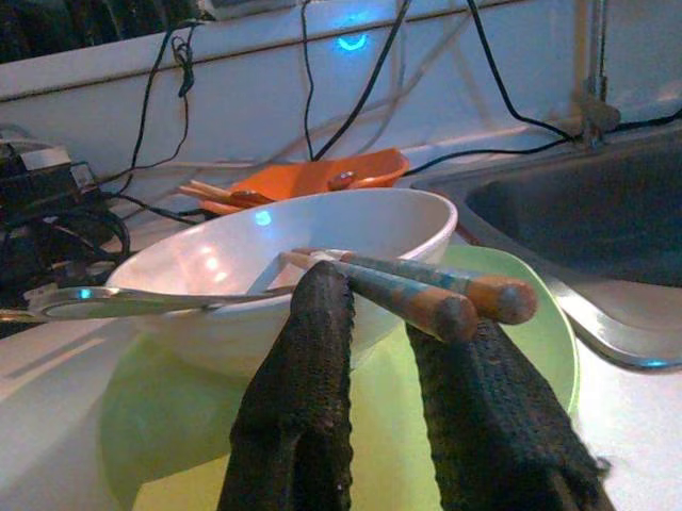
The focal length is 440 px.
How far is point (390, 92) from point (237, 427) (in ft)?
1.800

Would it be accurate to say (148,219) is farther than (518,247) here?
Yes

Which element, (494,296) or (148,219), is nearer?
(494,296)

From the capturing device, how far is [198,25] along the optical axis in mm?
503

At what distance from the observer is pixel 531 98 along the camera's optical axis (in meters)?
0.568

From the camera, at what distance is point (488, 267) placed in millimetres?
254

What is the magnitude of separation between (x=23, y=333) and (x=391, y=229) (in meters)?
0.299

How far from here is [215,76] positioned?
0.531 meters

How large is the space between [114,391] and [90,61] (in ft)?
1.565

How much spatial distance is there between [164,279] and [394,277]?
0.167m

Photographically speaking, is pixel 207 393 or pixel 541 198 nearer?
pixel 207 393

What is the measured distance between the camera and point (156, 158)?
1.847ft

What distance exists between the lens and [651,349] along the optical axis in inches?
7.13

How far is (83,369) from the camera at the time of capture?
257mm

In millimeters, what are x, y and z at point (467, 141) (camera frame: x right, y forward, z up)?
(169, 585, 158)

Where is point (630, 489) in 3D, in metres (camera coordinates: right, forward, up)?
(0.087, 0.130, -0.071)

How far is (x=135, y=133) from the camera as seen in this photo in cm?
55.3

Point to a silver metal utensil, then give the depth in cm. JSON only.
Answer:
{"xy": [150, 303], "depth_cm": 13.3}
